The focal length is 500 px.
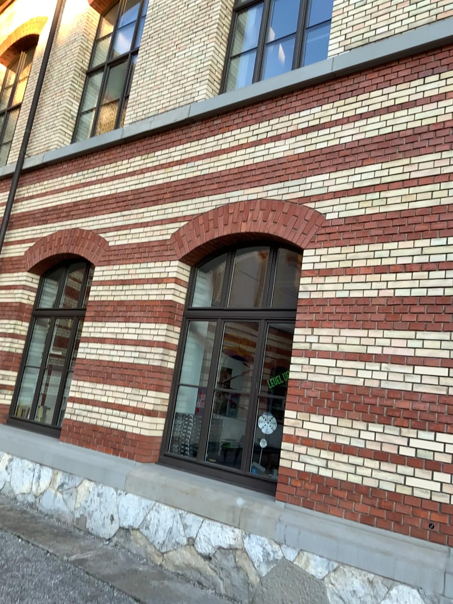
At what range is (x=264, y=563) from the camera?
4.20 m

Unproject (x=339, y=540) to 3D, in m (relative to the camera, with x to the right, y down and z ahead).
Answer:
(0.89, 1.91, 3.91)

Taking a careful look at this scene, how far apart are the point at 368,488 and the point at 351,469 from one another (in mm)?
192

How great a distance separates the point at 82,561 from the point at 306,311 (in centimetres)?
307

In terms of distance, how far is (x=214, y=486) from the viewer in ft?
15.8

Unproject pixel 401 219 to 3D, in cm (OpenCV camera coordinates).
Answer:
(152, -66, 434)

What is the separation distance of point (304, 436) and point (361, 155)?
8.76 ft

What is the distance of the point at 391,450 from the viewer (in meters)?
3.93

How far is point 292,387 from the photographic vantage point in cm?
460

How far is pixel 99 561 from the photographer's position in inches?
181

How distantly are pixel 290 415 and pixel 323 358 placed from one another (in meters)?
0.59

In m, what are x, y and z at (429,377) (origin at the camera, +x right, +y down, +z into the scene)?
(1.57, 0.63, 3.87)

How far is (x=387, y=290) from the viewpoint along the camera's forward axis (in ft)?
14.0

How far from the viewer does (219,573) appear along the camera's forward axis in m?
4.42

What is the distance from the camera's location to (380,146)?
4.70 m

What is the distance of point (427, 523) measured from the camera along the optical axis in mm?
3627

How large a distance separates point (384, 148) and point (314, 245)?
3.59 ft
